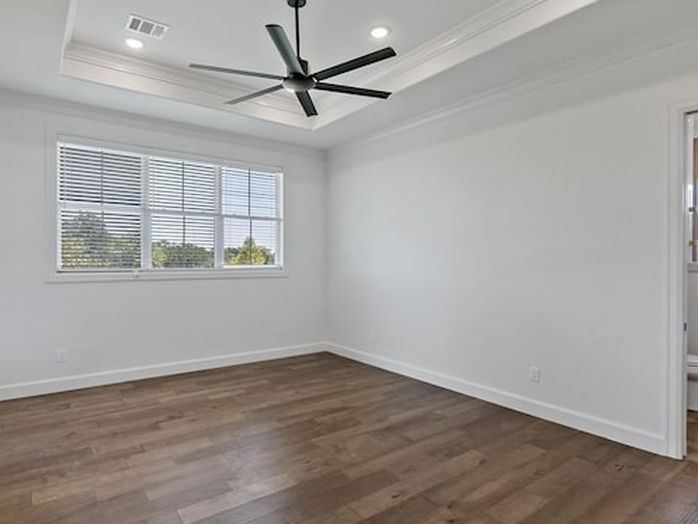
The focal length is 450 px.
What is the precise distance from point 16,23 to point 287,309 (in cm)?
403

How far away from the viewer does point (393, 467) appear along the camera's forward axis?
284cm

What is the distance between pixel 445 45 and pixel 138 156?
11.0 feet

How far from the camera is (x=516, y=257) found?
13.0 ft

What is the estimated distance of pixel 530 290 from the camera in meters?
3.86

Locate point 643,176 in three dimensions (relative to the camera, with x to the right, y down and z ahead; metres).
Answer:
(2.03, -0.59, 3.15)

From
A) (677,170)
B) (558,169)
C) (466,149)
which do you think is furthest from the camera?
(466,149)

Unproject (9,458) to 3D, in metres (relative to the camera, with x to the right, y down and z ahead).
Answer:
(-2.21, 1.28, 2.86)

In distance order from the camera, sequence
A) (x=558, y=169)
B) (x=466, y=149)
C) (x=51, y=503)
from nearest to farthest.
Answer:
(x=51, y=503) → (x=558, y=169) → (x=466, y=149)

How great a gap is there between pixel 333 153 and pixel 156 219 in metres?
2.50

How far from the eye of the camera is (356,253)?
576 centimetres

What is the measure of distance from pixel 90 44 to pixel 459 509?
14.0ft

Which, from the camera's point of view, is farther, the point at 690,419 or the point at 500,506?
the point at 690,419

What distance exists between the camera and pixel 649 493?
8.43 ft

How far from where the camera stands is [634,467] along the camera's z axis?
289 centimetres

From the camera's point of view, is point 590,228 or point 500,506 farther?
point 590,228

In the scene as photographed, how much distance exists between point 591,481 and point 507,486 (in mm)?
526

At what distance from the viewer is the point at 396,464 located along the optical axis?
288 centimetres

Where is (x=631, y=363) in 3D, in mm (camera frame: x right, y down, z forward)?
(1991, 712, 3244)

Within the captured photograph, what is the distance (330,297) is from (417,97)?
119 inches

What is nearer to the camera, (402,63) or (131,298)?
(402,63)

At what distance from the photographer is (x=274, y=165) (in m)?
5.78

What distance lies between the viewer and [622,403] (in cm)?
328
